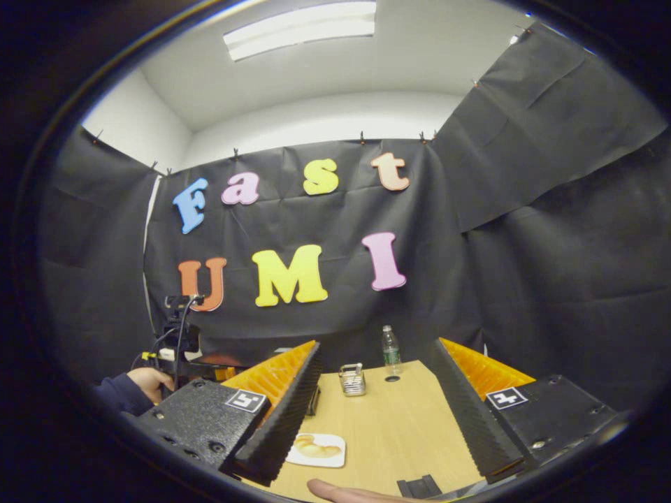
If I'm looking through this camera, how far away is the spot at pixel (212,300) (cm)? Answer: 103.7cm
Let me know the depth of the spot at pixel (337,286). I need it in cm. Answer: 103.9cm
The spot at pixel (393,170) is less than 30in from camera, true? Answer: no
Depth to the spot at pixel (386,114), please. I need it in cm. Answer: 175.4cm
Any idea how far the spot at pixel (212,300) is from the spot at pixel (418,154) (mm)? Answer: 1588mm
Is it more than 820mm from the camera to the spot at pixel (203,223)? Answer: yes
